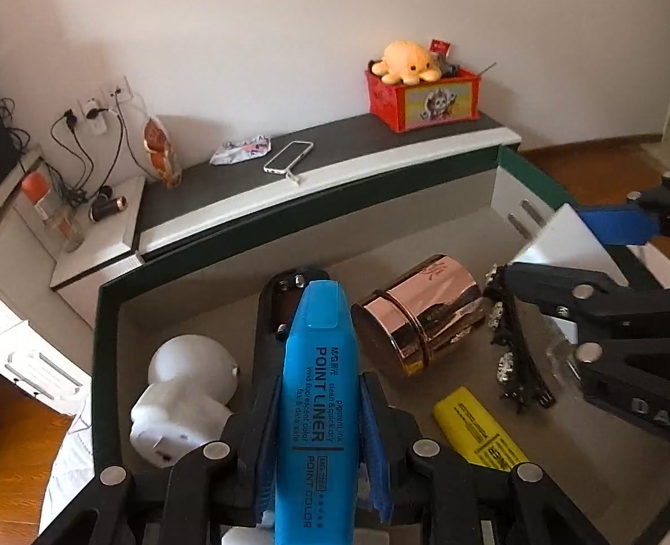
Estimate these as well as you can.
How far would I have to move to get from point (236, 155) to point (495, 295) in a straight line? [metres]
=> About 0.973 m.
If I drew a straight line from point (599, 199) to point (394, 34), how long would it be? [metres]
=> About 1.226 m.
Along the viewing direction, how far away is point (599, 199)? [metres]
=> About 1.316 m.
How much distance separates the camera from point (370, 255)? [metres]
=> About 0.229 m.
Could you estimate how far point (69, 171) is from the camera? [metres]
=> About 0.854 m.
Find the depth of point (236, 155). [metres]
=> About 0.992 m.
